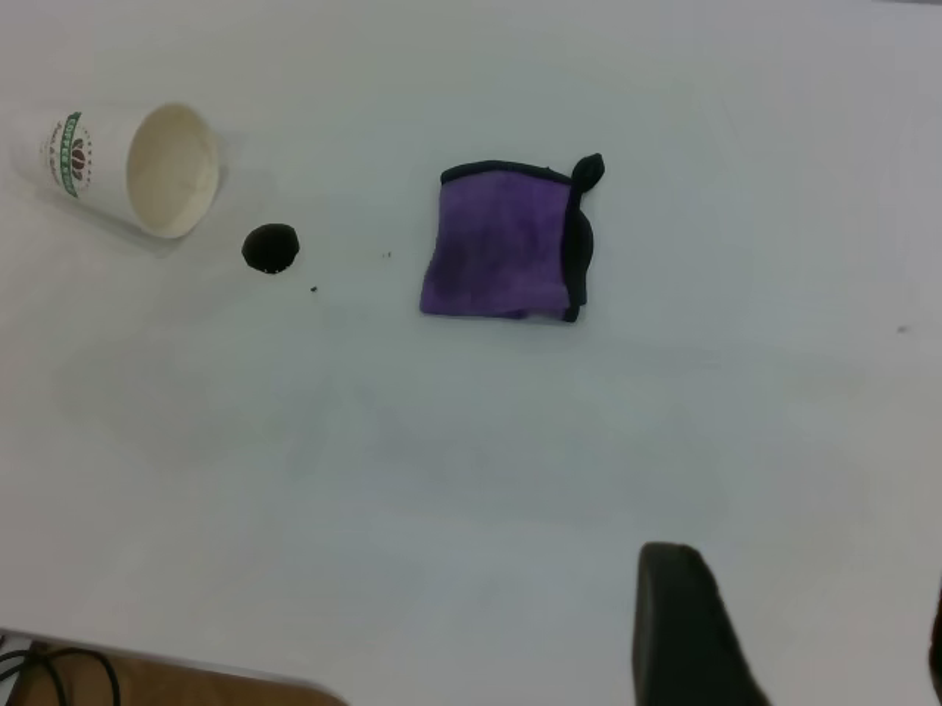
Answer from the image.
Operator: Which would be less likely to stick out past the edges of a small coaster if placed on it, the rag or the stain?
Robot: The stain
Operator: Lit by the same flash from equal distance, which of the stain or the rag would block less of the light?
Robot: The stain
Operator: Suppose the stain gets towed away from the rag. Which side of the stain is at the front, left or right?
Robot: Left
Operator: Is the horizontal gap from the cup to the left edge bigger than half the image width?
Robot: No
Operator: To keep a tool well away from the stain, on which side of the rag should it wait, right or left in the image?
Robot: Right
